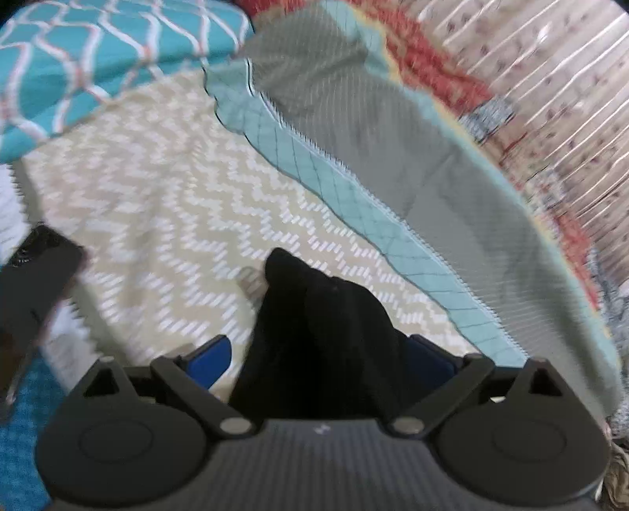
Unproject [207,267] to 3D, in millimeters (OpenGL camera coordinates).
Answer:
(-91, 4, -220)

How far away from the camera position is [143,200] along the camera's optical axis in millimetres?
219

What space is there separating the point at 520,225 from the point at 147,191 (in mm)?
561

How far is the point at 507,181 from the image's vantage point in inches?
18.68

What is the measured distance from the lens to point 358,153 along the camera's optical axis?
417 millimetres

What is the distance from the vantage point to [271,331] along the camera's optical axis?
208 mm

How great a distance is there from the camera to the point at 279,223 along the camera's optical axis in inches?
11.24

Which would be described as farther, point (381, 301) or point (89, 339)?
point (381, 301)

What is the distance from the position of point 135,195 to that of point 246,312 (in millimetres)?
149

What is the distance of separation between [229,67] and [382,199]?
299mm

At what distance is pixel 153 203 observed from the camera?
221mm

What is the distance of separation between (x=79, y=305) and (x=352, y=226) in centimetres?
28.3

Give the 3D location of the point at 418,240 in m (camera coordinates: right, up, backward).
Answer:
(0.130, 0.043, -0.386)

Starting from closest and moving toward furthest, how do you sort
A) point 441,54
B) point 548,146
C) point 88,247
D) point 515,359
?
1. point 88,247
2. point 515,359
3. point 441,54
4. point 548,146

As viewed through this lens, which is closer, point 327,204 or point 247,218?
point 247,218

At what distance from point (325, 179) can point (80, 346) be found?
31.9 centimetres

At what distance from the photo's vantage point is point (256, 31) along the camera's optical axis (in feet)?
1.209

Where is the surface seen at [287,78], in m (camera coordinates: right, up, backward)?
(-0.055, 0.304, -0.387)

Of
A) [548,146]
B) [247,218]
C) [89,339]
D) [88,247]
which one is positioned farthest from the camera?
[548,146]

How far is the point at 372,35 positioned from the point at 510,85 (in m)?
0.681

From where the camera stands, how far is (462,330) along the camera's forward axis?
33.8 cm

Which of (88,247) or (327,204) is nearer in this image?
(88,247)

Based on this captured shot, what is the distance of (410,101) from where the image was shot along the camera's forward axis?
1.471 feet
